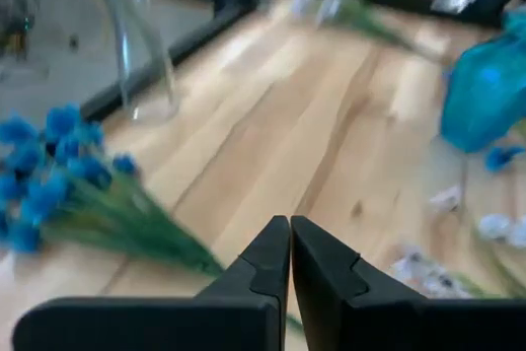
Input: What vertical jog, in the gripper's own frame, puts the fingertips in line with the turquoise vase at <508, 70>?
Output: up 4.2 cm
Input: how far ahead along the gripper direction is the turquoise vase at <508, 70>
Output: approx. 19.7 cm
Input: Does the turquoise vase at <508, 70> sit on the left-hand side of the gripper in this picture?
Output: no
